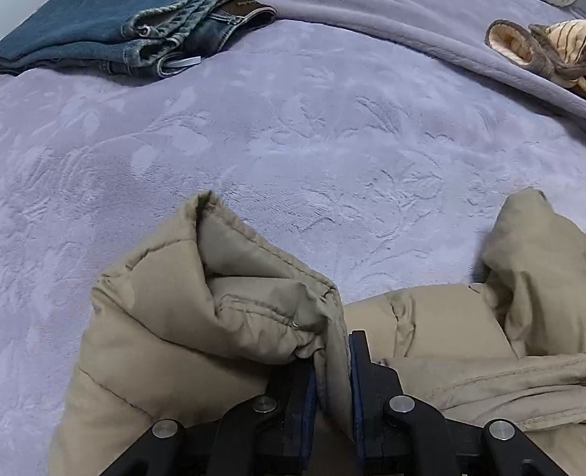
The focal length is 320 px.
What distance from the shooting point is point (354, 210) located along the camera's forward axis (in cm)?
18.7

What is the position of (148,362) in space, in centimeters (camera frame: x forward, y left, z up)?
(10.1, 5.3, -4.3)

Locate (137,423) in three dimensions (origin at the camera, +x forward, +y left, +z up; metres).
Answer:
(0.095, 0.060, -0.066)

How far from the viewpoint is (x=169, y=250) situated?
0.101m

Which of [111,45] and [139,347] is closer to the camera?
[139,347]

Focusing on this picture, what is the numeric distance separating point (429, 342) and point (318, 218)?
0.091 m

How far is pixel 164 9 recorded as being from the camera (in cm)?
23.6

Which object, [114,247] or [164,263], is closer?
[164,263]

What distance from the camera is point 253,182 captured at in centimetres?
18.7

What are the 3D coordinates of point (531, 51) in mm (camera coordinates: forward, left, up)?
(279, -296, 253)

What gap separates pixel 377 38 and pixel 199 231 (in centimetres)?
33.0

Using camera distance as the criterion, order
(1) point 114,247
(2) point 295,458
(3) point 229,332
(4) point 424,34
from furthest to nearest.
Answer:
(4) point 424,34 > (1) point 114,247 > (3) point 229,332 > (2) point 295,458

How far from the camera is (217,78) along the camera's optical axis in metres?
0.246

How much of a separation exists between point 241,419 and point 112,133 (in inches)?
8.08

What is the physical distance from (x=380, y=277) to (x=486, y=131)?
192 mm

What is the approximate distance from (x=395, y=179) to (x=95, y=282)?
192mm

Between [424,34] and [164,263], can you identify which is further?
[424,34]

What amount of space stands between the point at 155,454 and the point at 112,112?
0.776 feet

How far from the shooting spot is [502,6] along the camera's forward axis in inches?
16.48

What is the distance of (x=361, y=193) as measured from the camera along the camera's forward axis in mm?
193

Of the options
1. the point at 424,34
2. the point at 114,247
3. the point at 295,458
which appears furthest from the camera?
the point at 424,34

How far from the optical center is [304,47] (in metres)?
0.284

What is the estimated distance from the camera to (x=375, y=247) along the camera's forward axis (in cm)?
17.8
